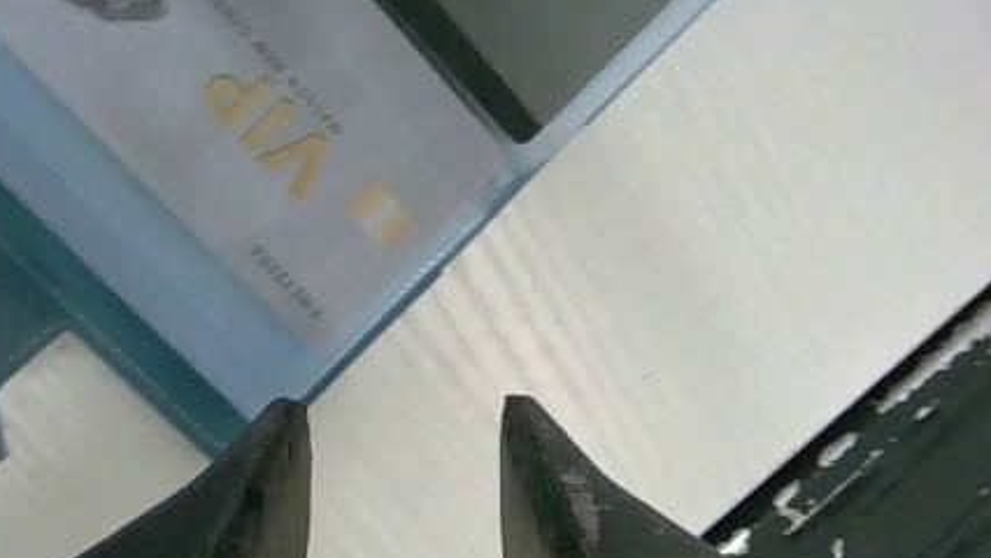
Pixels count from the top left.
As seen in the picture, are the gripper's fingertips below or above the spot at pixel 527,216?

Below.

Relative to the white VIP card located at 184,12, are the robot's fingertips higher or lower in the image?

Lower.

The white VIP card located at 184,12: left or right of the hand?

Left.

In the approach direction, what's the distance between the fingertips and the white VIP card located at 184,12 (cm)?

7.1 cm.

